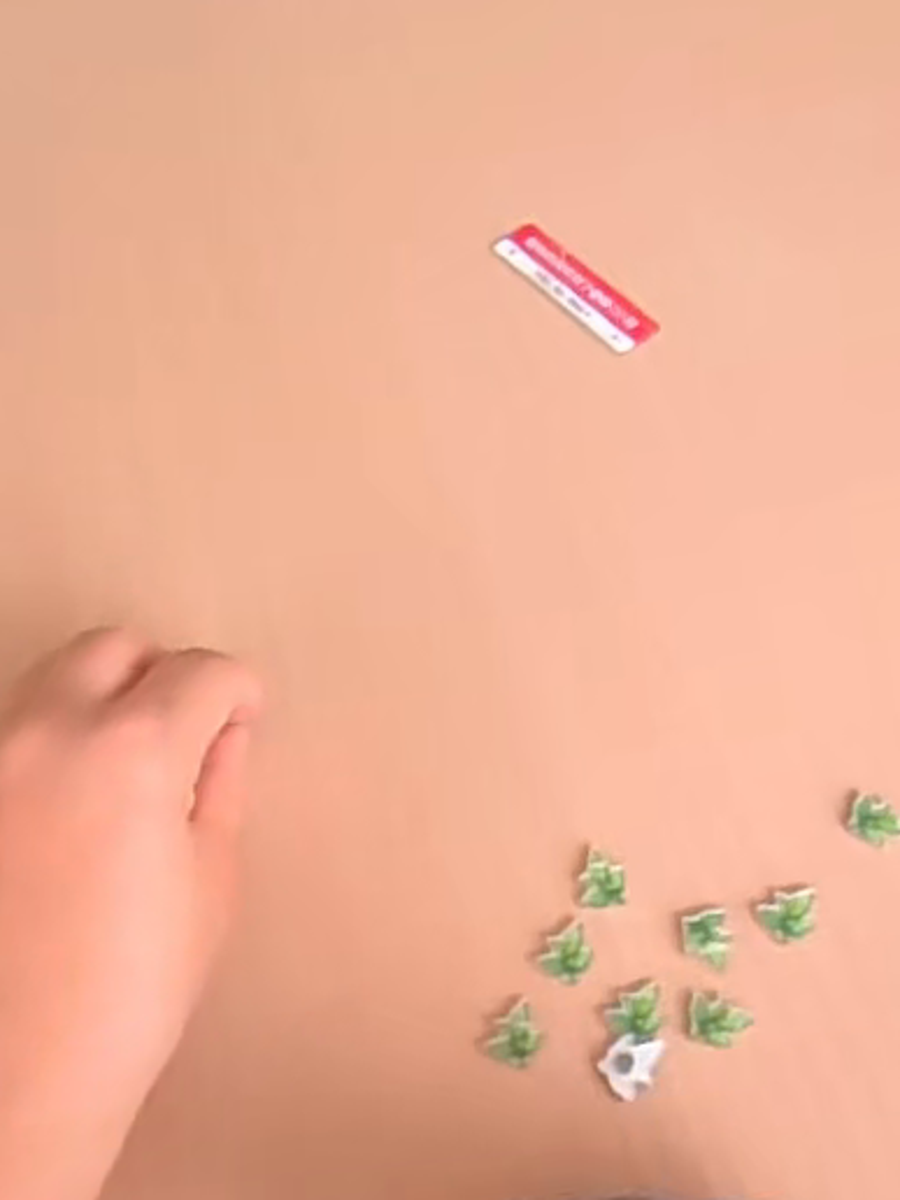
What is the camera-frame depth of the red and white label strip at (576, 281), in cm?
50.7
